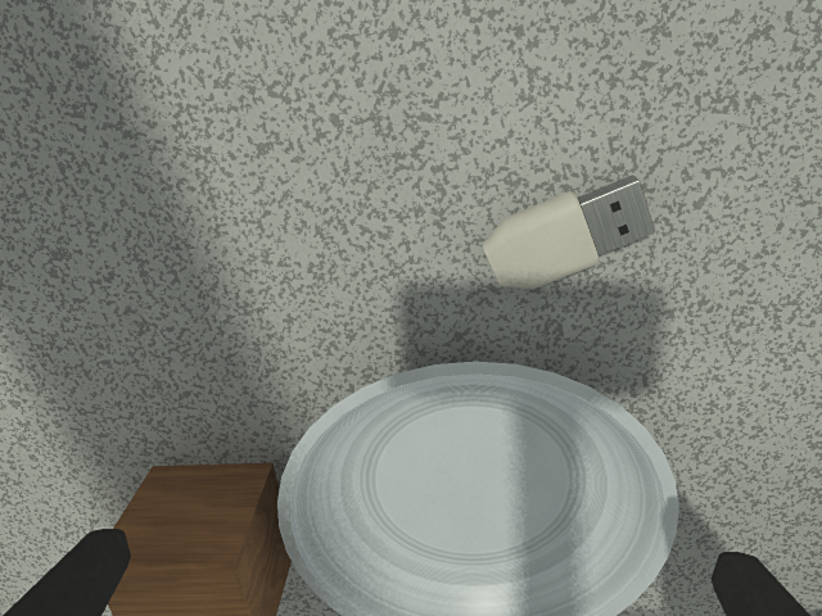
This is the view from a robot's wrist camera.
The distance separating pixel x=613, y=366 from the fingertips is 2.7 inches.
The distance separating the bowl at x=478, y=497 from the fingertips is 2.4 inches.
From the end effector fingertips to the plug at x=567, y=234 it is 2.6 inches.
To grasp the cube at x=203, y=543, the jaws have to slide left.
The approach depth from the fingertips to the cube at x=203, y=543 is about 1.0 inches.
